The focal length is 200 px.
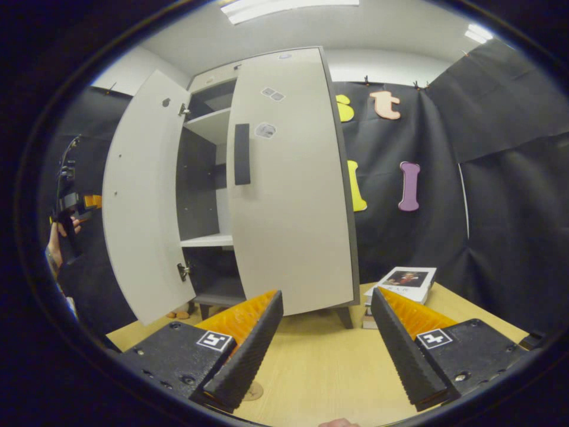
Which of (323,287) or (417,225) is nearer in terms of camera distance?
(323,287)

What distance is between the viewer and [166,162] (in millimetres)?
493

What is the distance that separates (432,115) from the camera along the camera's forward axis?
748 mm

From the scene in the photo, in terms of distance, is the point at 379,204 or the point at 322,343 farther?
the point at 379,204

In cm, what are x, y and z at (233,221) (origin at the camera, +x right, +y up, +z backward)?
(-11.2, -1.9, -40.7)

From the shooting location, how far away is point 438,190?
0.775 metres

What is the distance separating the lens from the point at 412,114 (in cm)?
81.1

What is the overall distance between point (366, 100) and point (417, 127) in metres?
0.367

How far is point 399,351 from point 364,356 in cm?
40.8

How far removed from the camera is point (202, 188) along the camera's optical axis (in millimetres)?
721

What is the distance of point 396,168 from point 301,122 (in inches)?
27.43

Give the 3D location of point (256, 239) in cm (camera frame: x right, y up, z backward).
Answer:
(-6.1, -6.4, -40.9)

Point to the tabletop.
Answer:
(320, 367)

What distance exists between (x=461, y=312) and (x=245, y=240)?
2.134ft

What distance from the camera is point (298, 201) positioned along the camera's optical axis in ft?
1.358

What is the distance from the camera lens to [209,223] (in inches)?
30.07

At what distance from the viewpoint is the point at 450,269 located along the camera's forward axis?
0.744m
